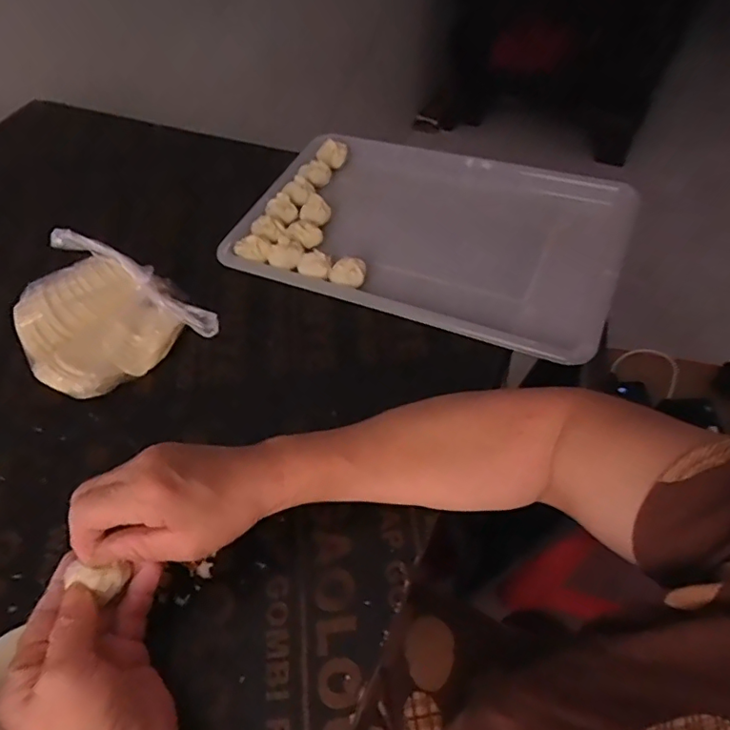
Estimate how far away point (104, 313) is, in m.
0.448
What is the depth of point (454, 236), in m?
0.531
